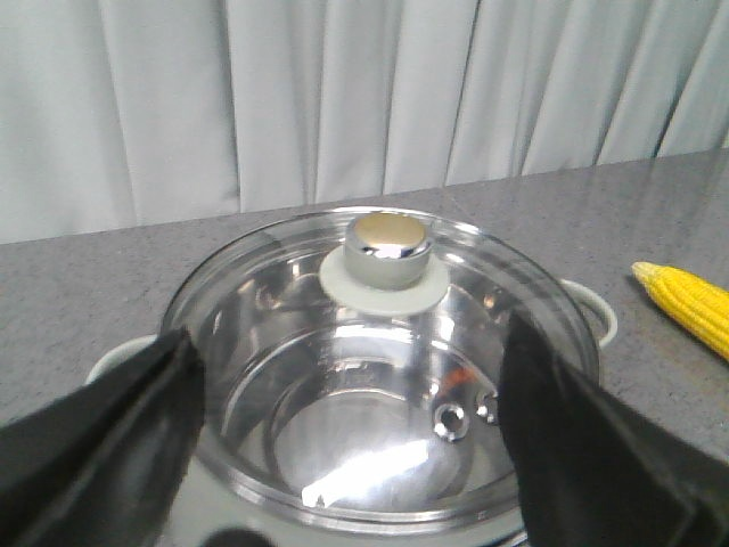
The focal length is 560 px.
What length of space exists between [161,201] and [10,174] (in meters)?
0.144

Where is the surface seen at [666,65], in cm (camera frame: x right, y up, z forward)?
(43.1, 26.1, 80.6)

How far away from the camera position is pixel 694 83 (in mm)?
845

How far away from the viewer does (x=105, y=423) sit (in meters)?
0.078

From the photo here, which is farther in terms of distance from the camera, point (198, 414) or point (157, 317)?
point (157, 317)

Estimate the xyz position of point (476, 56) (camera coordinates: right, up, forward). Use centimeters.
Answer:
(13.5, 23.3, 68.3)

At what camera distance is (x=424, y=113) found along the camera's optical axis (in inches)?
27.56

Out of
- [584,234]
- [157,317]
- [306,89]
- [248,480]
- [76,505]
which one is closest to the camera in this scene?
[76,505]

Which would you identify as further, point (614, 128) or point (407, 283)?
point (614, 128)

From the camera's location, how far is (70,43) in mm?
516

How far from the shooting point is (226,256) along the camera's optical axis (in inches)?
14.01

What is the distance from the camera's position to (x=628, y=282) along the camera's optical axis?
606 mm

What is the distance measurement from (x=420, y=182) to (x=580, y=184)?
9.39 inches

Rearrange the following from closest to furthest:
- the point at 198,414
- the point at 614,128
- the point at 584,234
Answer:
the point at 198,414 < the point at 584,234 < the point at 614,128

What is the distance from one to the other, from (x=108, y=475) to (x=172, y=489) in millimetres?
19

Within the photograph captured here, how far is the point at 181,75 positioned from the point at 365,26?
0.663ft

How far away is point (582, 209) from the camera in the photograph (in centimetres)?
74.4

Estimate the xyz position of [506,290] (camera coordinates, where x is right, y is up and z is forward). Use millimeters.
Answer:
(93, -27, 368)

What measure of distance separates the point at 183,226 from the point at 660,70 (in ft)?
2.263

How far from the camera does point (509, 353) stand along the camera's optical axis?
115mm

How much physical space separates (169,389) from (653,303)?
581 mm

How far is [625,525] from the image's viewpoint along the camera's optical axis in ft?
0.242
